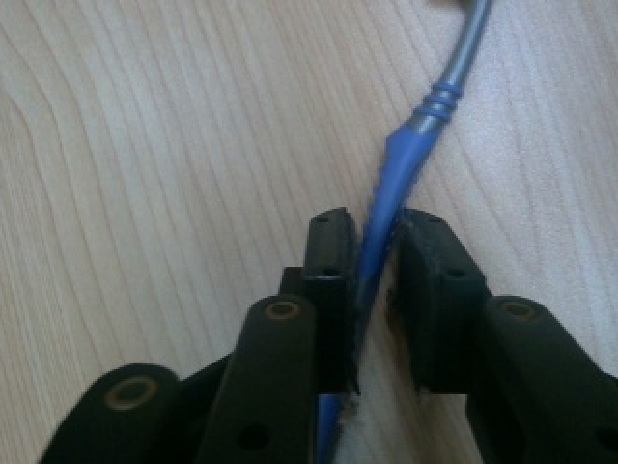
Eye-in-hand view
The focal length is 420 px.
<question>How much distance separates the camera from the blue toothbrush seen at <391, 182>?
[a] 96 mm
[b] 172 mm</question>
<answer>[a] 96 mm</answer>
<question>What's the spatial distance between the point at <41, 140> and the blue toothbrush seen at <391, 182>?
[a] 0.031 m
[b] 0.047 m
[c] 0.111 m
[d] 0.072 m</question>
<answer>[c] 0.111 m</answer>
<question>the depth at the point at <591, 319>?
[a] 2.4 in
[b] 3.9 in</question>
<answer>[b] 3.9 in</answer>
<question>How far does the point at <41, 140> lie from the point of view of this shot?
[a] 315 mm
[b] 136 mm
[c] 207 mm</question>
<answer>[b] 136 mm</answer>
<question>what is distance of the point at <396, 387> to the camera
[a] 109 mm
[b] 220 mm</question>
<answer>[a] 109 mm</answer>
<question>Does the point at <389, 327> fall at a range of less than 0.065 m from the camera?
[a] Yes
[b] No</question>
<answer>[b] No</answer>
